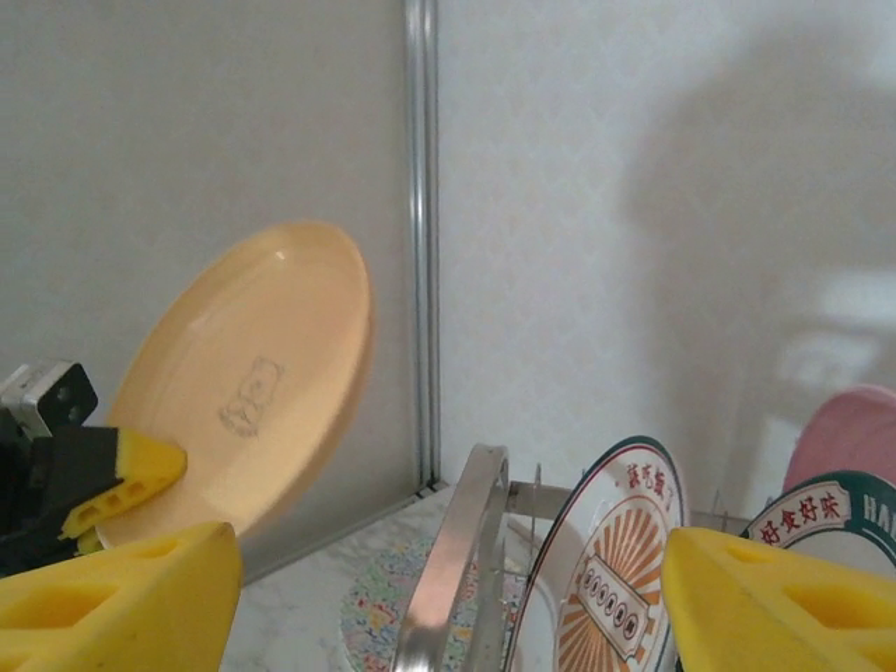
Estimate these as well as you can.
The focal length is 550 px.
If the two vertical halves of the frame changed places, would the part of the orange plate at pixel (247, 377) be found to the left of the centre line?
no
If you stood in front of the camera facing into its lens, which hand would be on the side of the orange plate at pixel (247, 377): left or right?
right
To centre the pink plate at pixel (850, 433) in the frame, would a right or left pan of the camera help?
right
